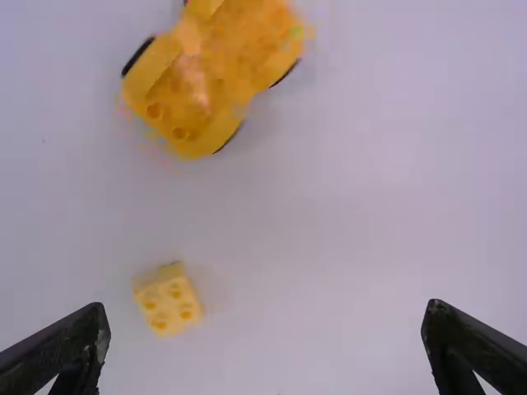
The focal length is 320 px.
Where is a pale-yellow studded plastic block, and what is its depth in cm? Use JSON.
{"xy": [168, 302], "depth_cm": 19.8}
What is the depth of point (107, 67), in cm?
16.7
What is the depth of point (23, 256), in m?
0.184
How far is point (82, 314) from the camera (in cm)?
8.3
